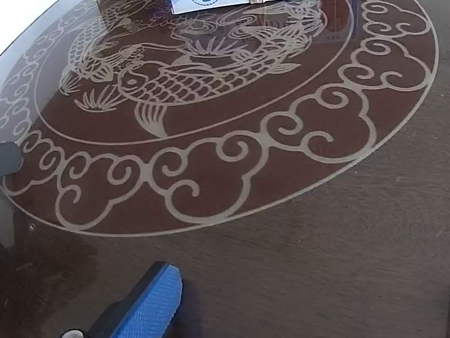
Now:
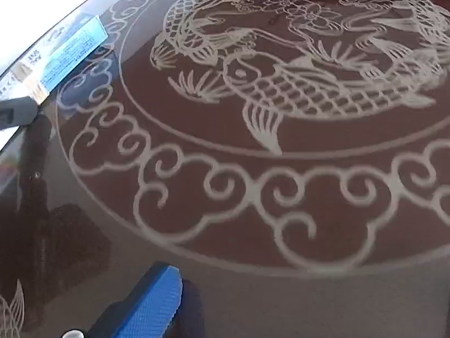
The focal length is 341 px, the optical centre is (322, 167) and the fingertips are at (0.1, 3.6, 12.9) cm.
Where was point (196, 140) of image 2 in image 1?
[99, 144]
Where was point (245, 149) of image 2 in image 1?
[138, 141]
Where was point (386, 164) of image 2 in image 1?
[255, 125]
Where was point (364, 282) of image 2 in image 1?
[244, 224]
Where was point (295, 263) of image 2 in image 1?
[184, 221]
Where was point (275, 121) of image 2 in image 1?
[161, 113]
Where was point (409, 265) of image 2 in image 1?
[282, 201]
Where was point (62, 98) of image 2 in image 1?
out of view
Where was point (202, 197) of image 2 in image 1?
[107, 186]
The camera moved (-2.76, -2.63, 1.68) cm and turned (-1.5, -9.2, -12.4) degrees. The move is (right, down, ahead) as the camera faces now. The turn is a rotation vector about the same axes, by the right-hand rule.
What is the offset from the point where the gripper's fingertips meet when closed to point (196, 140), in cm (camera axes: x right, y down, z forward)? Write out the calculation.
Same point in image 1: (99, 144)
Lens distortion: too large to triangulate
Depth ≈ 15.1 cm
Right of the camera ≈ -5.9 cm
Down from the camera ≈ -1.2 cm
Offset = (right, down, depth) - fingertips = (-5.9, -1.2, 15.1) - (0.1, 3.6, 12.9) = (-6.0, -4.8, 2.2) cm
Between the fingers? no
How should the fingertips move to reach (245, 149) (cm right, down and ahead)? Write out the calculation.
Same point in image 1: (138, 141)
Lens distortion: too large to triangulate
Depth ≈ 14.8 cm
Right of the camera = (x - centre x) * depth / focal length = (245 - 322) * 14.8 / 341 = -3.3 cm
Down from the camera = (y - centre y) * depth / focal length = (149 - 167) * 14.8 / 341 = -0.8 cm
Offset = (right, down, depth) - fingertips = (-3.3, -0.8, 14.8) - (0.1, 3.6, 12.9) = (-3.4, -4.4, 1.9) cm
Between the fingers? no
